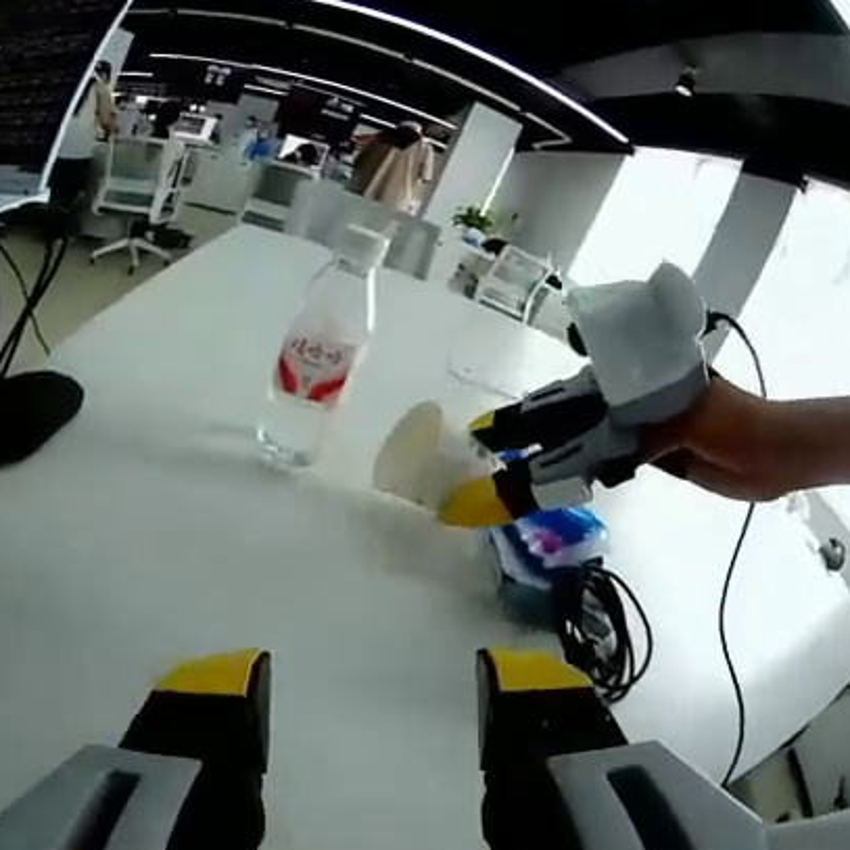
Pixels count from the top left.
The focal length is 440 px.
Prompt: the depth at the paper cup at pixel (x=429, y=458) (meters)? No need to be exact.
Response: 0.26m

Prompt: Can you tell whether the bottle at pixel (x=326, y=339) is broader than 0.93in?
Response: yes

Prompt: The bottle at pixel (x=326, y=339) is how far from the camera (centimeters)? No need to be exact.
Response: 26cm

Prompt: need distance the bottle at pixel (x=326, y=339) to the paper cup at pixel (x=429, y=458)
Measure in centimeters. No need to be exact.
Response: 9cm

